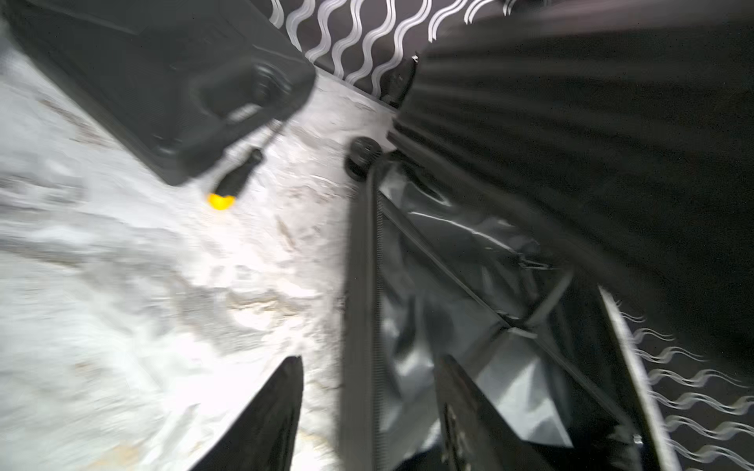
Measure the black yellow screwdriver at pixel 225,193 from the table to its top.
2.3 centimetres

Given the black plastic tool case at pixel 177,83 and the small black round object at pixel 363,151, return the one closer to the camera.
the black plastic tool case

